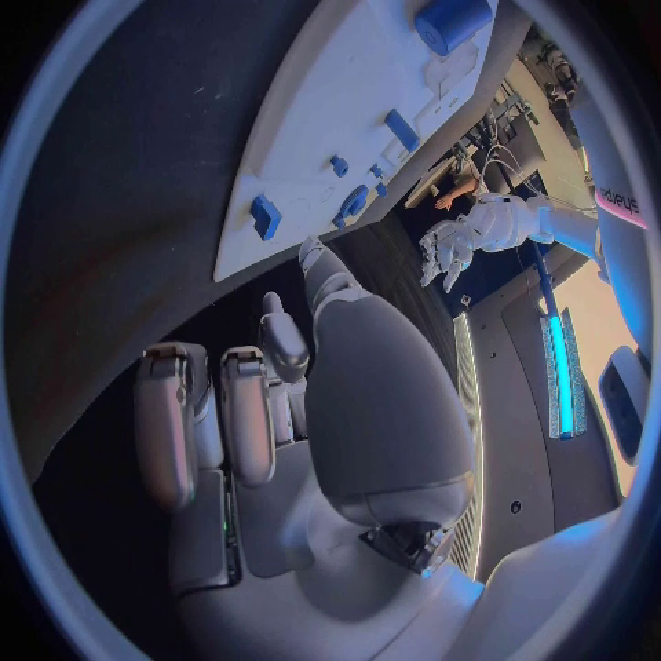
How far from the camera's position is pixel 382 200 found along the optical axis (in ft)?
1.575

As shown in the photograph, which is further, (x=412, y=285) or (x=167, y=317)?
(x=412, y=285)

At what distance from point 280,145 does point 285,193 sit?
6.7 centimetres

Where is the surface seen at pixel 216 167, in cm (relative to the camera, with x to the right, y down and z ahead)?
(-7.0, -8.4, 8.9)

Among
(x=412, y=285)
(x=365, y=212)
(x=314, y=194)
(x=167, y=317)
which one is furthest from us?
(x=412, y=285)

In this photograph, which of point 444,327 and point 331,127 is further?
point 444,327

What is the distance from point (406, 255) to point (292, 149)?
2438 mm

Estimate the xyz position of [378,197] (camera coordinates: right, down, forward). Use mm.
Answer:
(133, -273, 418)

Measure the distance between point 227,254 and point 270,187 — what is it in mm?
67

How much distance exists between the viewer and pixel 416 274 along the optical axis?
2.150 m

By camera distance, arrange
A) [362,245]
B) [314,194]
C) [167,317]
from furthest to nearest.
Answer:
1. [362,245]
2. [314,194]
3. [167,317]

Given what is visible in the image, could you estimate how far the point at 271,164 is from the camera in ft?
0.322

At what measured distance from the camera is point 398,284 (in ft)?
4.780

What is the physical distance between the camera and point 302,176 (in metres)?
0.131

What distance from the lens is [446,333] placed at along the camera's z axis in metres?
2.236

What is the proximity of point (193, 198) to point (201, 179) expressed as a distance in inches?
0.49

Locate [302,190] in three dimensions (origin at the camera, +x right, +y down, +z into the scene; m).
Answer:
(-0.024, -0.116, 0.171)

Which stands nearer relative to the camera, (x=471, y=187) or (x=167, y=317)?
(x=167, y=317)

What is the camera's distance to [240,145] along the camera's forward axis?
0.089 m

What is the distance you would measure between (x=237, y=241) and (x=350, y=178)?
0.168 metres

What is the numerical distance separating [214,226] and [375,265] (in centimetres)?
123.6

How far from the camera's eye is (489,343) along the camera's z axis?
6.447ft

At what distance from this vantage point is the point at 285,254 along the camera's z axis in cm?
30.0
